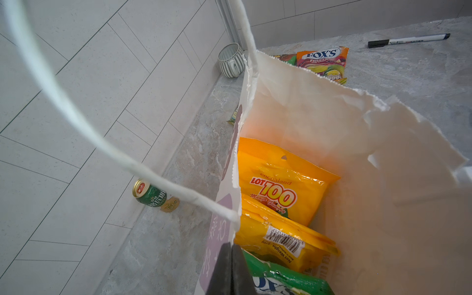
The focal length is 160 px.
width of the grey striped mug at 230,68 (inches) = 3.6
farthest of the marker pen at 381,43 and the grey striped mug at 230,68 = grey striped mug
